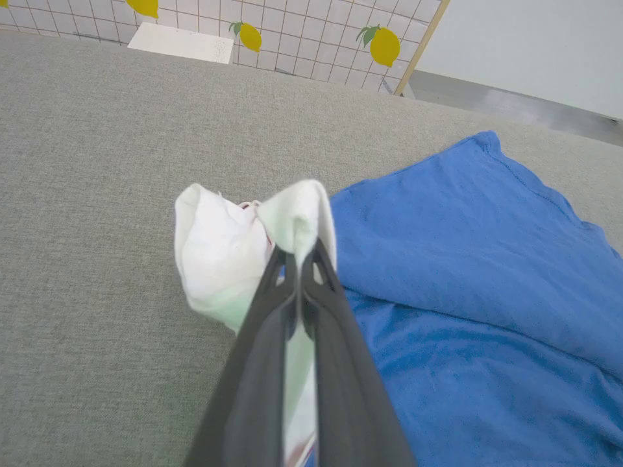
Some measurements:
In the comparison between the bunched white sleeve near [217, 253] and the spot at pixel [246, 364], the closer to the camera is the spot at pixel [246, 364].
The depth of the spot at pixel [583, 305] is 22.4 cm.
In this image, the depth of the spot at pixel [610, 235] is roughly 32.3 cm.
